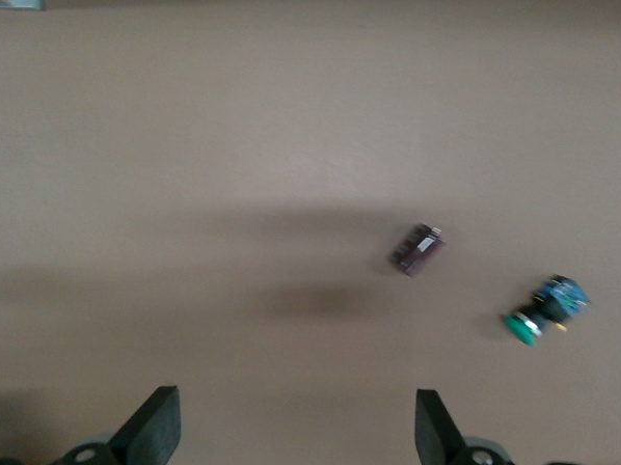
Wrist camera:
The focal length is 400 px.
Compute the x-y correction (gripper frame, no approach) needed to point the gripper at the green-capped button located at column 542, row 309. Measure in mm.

To line the gripper up with the green-capped button located at column 542, row 309 in its own frame, it should move 241mm right and 33mm down.

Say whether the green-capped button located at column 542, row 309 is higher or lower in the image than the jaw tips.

The green-capped button located at column 542, row 309 is higher in the image.

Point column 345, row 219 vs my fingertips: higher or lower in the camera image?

Point column 345, row 219 is higher in the camera image.

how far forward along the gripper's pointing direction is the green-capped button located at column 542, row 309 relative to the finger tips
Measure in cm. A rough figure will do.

About 25cm.

